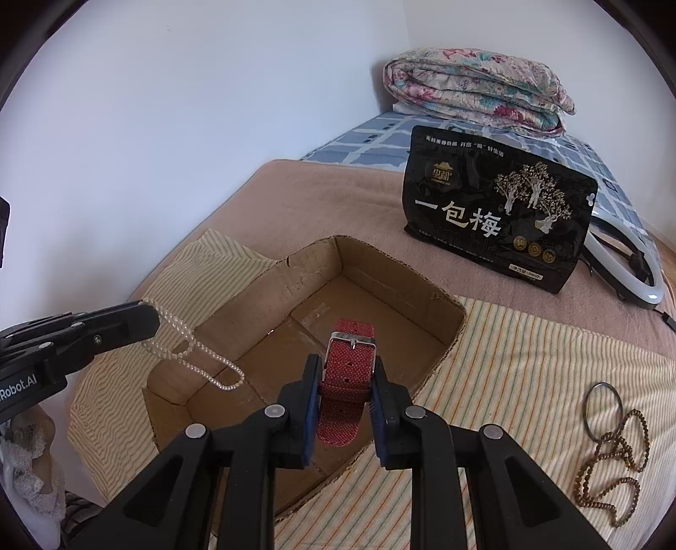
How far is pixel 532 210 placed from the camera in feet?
0.724

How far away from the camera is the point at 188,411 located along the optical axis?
224 mm

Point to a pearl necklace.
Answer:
[190, 347]

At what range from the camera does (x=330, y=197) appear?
17.25 inches

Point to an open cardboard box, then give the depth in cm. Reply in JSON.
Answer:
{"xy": [380, 262], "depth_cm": 24.5}

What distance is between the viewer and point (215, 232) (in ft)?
1.370

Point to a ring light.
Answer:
(630, 271)

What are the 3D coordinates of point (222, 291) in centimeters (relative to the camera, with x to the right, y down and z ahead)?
(-15.9, -0.3, 32.7)

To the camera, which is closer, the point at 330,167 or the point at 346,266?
the point at 346,266

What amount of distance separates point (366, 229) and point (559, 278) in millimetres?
274

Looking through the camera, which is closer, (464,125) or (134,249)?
(134,249)

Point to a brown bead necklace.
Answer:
(614, 453)

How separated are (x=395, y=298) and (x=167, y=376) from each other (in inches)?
9.57

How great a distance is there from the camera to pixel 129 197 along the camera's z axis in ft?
1.063

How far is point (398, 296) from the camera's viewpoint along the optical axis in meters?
0.253

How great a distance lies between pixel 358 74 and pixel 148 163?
0.777 m

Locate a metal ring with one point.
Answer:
(602,406)

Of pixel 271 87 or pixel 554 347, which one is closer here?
pixel 554 347

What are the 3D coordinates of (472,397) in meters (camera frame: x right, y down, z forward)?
(0.119, 0.093, 0.198)

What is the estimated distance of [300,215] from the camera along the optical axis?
414 millimetres

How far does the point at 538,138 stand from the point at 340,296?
996 millimetres

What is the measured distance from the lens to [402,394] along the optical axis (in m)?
0.091

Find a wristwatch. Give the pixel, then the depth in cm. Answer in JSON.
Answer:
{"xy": [349, 372], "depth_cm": 9.9}
